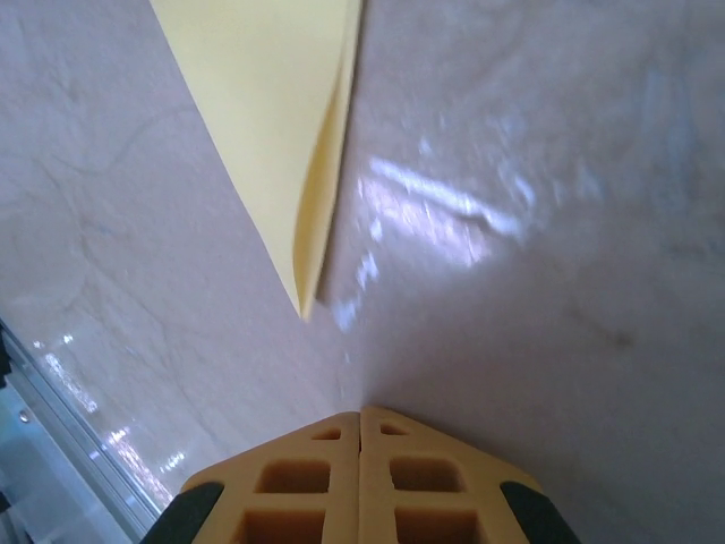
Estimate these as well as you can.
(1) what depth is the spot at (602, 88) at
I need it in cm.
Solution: 5.0
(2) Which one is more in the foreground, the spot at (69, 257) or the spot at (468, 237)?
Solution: spot at (468, 237)
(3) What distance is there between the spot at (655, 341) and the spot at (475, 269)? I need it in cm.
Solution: 2.5
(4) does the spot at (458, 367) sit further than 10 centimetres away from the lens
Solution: nope
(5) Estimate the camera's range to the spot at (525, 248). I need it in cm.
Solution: 6.1
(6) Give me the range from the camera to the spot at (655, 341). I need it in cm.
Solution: 5.5
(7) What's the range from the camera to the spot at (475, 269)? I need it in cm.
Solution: 6.7
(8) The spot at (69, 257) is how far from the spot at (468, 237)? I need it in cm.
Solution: 16.1
